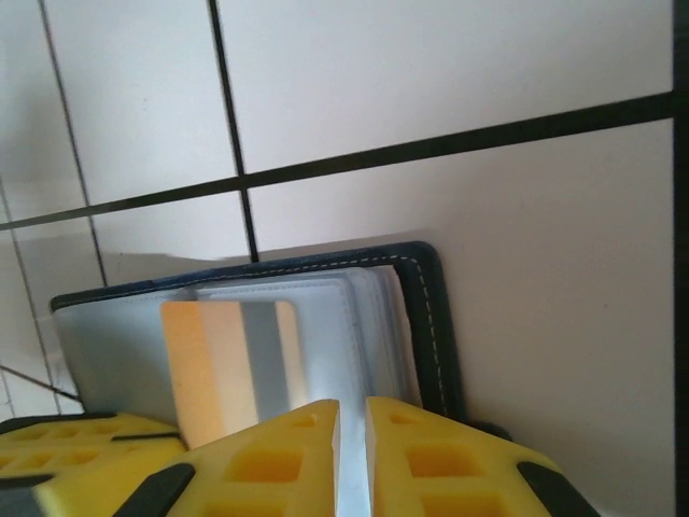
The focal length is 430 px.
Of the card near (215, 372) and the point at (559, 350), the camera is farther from the card near (215, 372).
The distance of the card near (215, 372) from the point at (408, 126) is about 8.5 cm.
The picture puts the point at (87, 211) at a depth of 18.2 cm.
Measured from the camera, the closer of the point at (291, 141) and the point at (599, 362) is the point at (599, 362).
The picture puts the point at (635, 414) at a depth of 7.5 cm.
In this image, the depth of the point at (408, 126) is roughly 8.9 cm.
